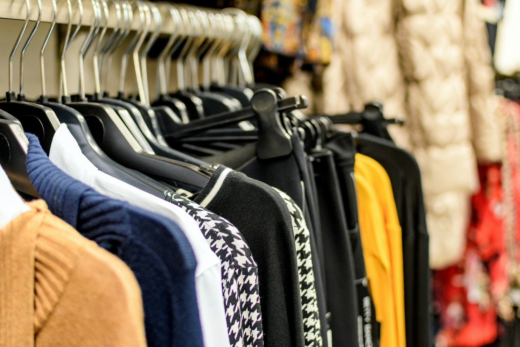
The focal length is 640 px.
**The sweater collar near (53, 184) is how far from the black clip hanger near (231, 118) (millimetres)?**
400 millimetres.

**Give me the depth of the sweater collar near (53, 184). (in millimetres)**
729 millimetres.

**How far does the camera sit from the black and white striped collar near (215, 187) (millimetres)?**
858 millimetres.

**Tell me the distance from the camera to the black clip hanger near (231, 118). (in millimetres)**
1066 millimetres.

